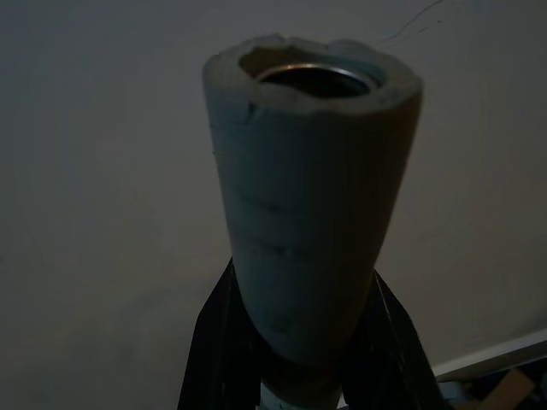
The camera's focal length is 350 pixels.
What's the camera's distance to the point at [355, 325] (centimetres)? It's about 7.0 cm away.
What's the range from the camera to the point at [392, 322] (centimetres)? 7.0 cm or so.
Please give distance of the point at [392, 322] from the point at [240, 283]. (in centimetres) The distance is about 3.1 cm.
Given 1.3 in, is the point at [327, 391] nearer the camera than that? No
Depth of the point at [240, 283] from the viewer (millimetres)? The depth is 69 mm.
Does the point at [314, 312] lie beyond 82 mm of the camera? No
